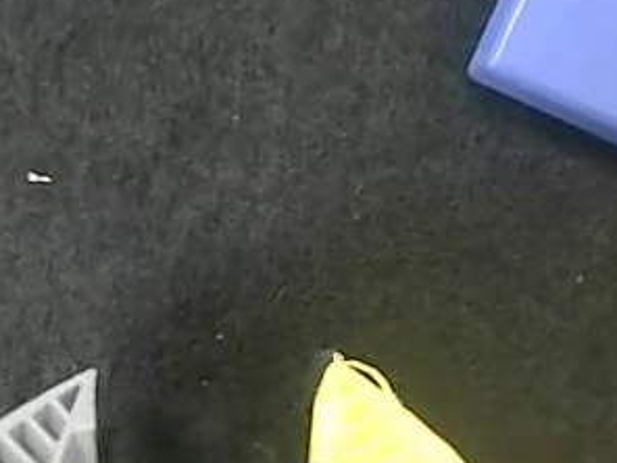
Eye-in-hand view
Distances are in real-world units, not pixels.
The distance of the spot at (240, 366) from the spot at (226, 445) is about 1.2 cm.
From where the picture was taken, the spot at (226, 445) is about 13.5 cm away.
In camera coordinates, the spot at (234, 418) has a depth of 13.5 cm.
